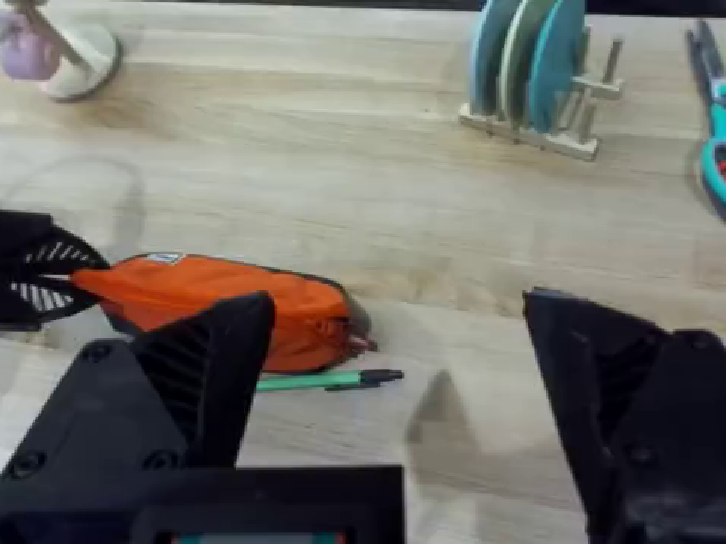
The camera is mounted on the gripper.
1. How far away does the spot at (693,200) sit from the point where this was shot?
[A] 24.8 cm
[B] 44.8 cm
B
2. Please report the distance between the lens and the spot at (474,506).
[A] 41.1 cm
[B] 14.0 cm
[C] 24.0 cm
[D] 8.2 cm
A
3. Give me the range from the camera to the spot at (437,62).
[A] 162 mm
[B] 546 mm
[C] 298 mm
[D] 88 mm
B
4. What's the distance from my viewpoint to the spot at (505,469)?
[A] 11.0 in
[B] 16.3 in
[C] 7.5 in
B
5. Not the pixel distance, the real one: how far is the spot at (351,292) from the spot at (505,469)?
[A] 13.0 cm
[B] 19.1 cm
B
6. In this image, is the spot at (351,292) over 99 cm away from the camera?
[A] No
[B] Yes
A
